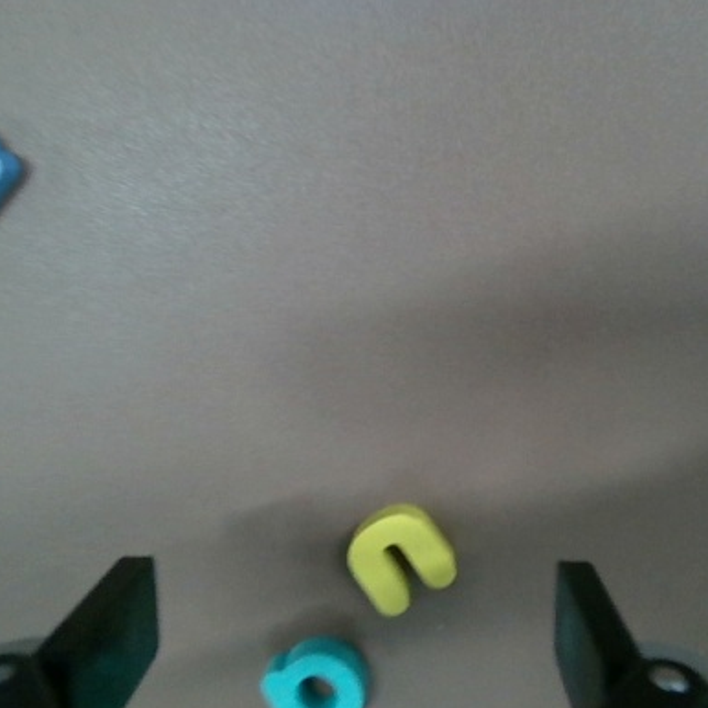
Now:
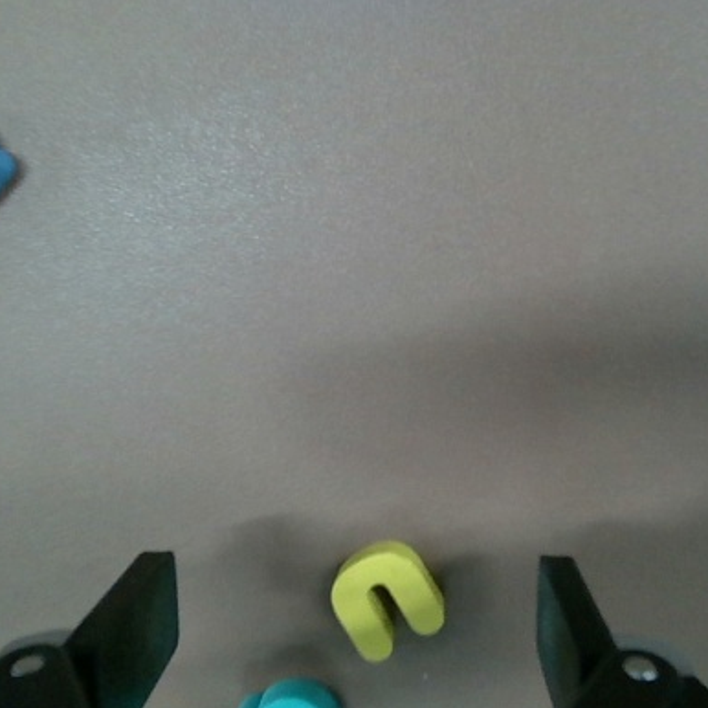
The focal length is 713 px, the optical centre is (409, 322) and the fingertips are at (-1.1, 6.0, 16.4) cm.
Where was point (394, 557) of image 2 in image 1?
[406, 518]
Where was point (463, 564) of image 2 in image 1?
[471, 521]
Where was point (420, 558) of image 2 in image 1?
[431, 518]
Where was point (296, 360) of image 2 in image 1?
[302, 338]
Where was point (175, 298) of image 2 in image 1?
[183, 285]
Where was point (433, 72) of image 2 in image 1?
[419, 57]
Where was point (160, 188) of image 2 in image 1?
[162, 180]
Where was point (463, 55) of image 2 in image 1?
[447, 39]
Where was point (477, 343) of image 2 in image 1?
[474, 314]
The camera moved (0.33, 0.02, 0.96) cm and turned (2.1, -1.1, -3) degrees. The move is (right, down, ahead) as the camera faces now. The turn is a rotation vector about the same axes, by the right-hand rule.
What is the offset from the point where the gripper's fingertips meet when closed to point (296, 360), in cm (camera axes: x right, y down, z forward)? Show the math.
Same point in image 1: (302, 338)
Lens distortion: small
Corrected for the turn = (302, 338) rotated by (-2.1, 1.1, 3) degrees = (314, 359)
Disparity in x = 314 - 296 = 18 px
Pixels from centre = 314 - 409 = -95 px
Depth = (focal length · move right - pixels from centre · move ahead) / disparity = (713 · 0.33 - (-95) · 0.96) / 18 = (235.29 - (-91.2)) / 18 = 326.49 / 18 = 18.1 cm
Right of the camera = (x - centre x) · depth / focal length = (296 - 409) · 18.1 / 713 = -2.9 cm
Down from the camera = (y - centre y) · depth / focal length = (360 - 322) · 18.1 / 713 = 1.0 cm
Offset = (right, down, depth) - fingertips = (-2.9, 1.0, 18.1) - (-1.1, 6.0, 16.4) = (-1.8, -5.0, 1.7) cm
Between the fingers? no
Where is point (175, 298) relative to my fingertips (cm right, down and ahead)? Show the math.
Same point in image 1: (183, 285)
Lens distortion: small
Corrected for the turn = (183, 285) rotated by (-2.1, 1.1, 3) degrees = (200, 300)
Disparity in x = 200 - 175 = 25 px
Pixels from centre = 200 - 409 = -209 px
Depth = (focal length · move right - pixels from centre · move ahead) / disparity = (713 · 0.33 - (-209) · 0.96) / 25 = (235.29 - (-200.64)) / 25 = 435.93 / 25 = 17.4 cm
Right of the camera = (x - centre x) · depth / focal length = (175 - 409) · 17.4 / 713 = -5.7 cm
Down from the camera = (y - centre y) · depth / focal length = (298 - 322) · 17.4 / 713 = -0.6 cm
Offset = (right, down, depth) - fingertips = (-5.7, -0.6, 17.4) - (-1.1, 6.0, 16.4) = (-4.6, -6.6, 1.0) cm
Between the fingers? no
